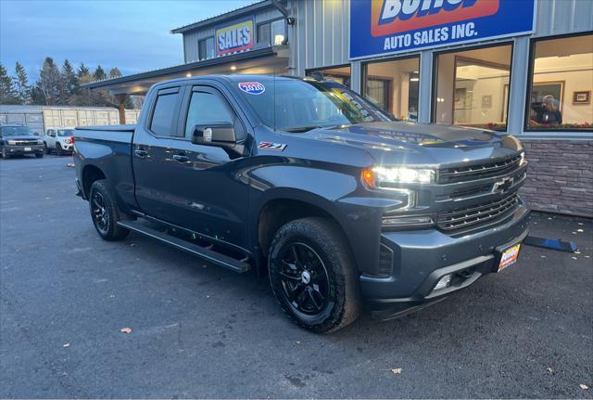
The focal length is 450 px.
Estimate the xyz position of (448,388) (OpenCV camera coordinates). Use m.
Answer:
(0.95, 1.17, 2.79)

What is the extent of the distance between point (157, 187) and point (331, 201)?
2489 millimetres

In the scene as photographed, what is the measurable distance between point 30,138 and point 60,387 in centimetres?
2540

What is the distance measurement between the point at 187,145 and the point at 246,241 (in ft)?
3.94

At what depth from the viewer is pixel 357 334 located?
350cm

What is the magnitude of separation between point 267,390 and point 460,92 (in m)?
7.97

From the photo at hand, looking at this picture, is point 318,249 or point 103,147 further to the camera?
point 103,147

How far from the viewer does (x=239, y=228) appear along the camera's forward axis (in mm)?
3934

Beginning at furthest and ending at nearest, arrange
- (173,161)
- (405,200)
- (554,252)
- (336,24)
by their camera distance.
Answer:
(336,24) > (554,252) > (173,161) > (405,200)

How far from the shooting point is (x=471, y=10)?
25.4ft

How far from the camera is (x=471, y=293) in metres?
4.20

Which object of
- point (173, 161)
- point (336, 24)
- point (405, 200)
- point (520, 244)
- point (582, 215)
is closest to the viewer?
point (405, 200)

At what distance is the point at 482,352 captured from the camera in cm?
321

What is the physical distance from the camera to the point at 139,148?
5.11m

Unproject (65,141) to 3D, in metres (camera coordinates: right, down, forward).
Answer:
(-12.86, -3.25, 24.98)

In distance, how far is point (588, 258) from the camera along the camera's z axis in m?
5.17

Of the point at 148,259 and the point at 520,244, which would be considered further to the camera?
the point at 148,259

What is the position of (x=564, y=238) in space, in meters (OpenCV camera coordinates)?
(3.61, 0.52, 6.04)

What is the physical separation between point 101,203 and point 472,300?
484cm

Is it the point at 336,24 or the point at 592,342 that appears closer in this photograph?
the point at 592,342

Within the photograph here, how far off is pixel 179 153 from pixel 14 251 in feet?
10.2

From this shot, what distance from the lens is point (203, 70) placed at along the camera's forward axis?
14094mm

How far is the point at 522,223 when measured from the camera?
142 inches
